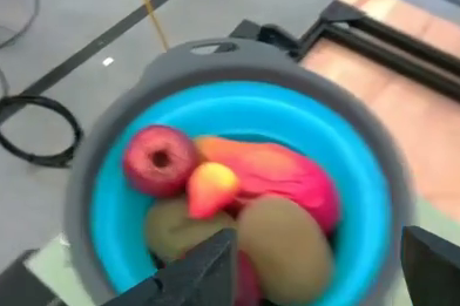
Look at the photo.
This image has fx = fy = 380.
<question>Would you be wrong to say the dark red ball at <160, 160> is in neither the centre nor the left of the picture?</question>
<answer>Yes.</answer>
<question>Would the dark red ball at <160, 160> be cut away before the middle if you cropped the photo bit by bit from its left side?</question>
<answer>Yes.</answer>
